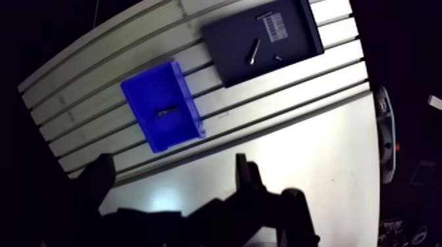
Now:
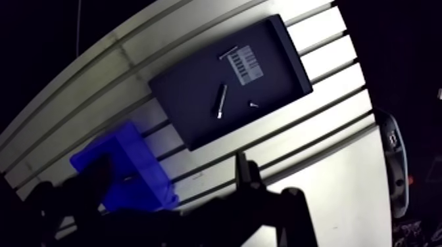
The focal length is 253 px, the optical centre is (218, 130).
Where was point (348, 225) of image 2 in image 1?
[343, 180]
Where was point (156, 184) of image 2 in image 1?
[193, 113]
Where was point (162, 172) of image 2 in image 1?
[195, 108]
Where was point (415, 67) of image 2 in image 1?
[409, 71]
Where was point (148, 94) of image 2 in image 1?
[194, 40]
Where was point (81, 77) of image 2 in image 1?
[137, 20]
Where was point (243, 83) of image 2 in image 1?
[272, 41]
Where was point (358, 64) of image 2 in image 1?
[358, 40]
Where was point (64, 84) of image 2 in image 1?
[119, 24]
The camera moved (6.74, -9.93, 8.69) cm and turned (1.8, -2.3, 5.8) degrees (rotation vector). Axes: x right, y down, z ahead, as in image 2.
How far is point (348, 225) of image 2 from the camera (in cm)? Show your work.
Same point in image 1: (343, 180)
Lens distortion: too large to triangulate
Depth ≈ 47.7 cm
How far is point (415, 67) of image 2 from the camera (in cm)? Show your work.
Same point in image 1: (409, 71)
Lens distortion: too large to triangulate
Depth ≈ 123.0 cm
